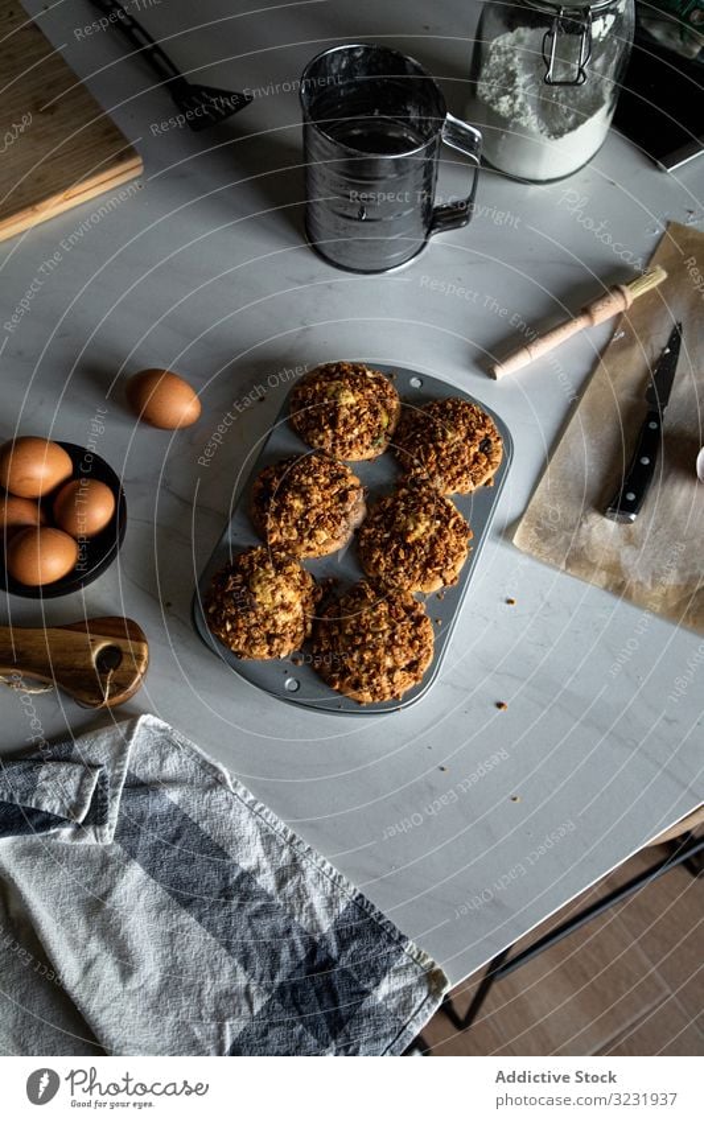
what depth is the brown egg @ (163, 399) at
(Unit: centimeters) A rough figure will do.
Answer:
110 centimeters
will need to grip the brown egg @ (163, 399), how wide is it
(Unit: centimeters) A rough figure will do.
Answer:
4 centimeters
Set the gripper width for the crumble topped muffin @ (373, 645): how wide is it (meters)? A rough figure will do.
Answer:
0.08 meters
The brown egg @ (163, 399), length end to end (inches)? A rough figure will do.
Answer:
2 inches
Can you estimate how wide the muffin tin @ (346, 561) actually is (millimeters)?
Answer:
177 millimeters
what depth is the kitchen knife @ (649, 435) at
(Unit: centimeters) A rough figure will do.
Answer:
113 centimeters
